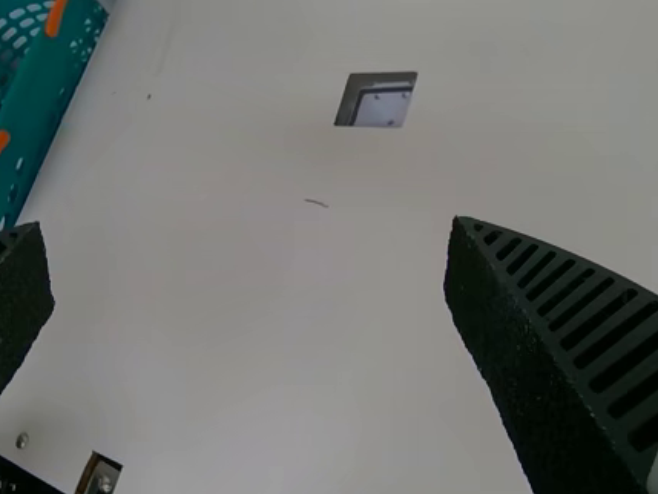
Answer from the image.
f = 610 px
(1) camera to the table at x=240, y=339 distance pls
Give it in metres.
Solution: about 0.468 m
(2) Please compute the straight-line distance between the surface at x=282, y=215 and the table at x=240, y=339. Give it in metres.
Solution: about 0.106 m
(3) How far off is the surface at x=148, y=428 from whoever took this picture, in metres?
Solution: about 0.475 m
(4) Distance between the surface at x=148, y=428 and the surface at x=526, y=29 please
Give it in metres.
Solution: about 0.426 m
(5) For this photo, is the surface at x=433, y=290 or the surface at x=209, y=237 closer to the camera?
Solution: the surface at x=433, y=290
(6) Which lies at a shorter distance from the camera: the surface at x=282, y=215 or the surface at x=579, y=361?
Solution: the surface at x=579, y=361
